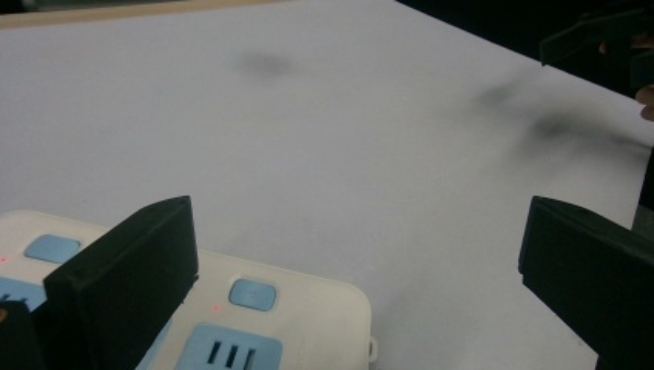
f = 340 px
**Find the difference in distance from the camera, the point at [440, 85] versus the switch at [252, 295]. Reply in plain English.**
Just about 24.8 cm.

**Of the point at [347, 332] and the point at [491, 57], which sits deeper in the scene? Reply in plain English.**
The point at [491, 57] is further away.

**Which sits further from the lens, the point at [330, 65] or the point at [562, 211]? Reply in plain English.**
I think the point at [330, 65].

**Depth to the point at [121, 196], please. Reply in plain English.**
The camera is 19.9 cm from the point at [121, 196].

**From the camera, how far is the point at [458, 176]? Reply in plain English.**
It's about 27.0 cm away.

